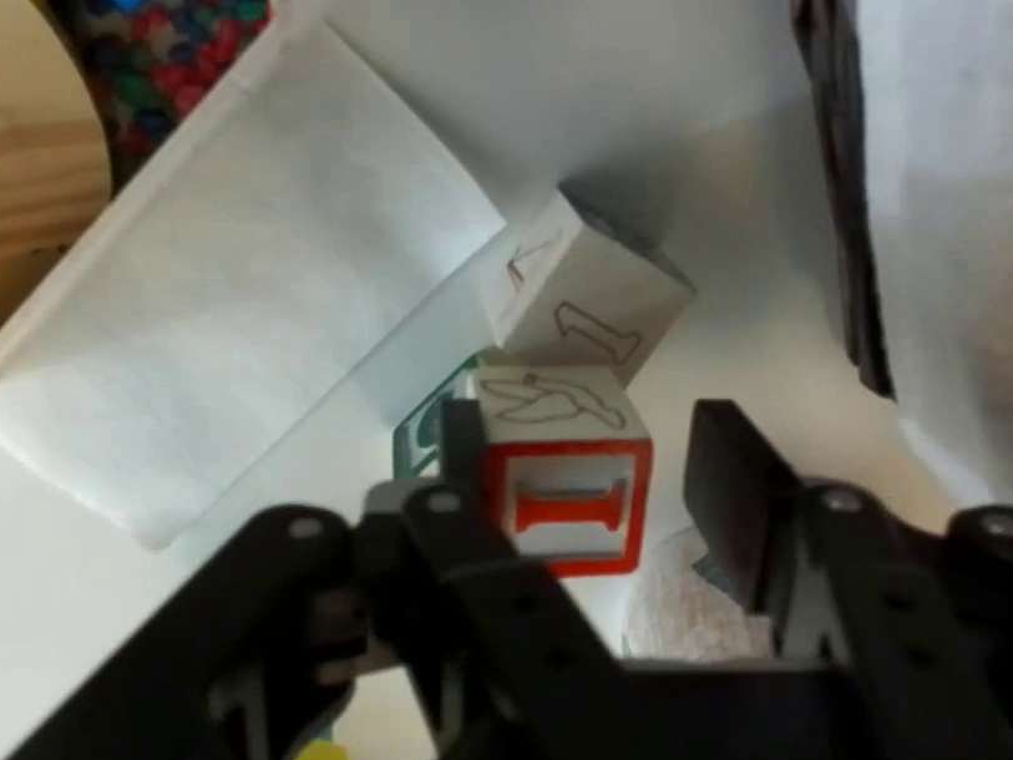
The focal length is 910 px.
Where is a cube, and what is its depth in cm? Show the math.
Position in the image: (584, 295)
Edge pixels: (514, 249), (651, 352)
Size in the image = sqrt((651 - 514)^2 + (352 - 249)^2) = 171 px
Physical size ≈ 3.6 cm
Depth = focal length * physical size / size in the image = 910 * 3.6 / 171 = 19.2 cm
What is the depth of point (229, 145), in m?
0.191
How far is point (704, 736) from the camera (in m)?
0.085
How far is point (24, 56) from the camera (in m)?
0.160
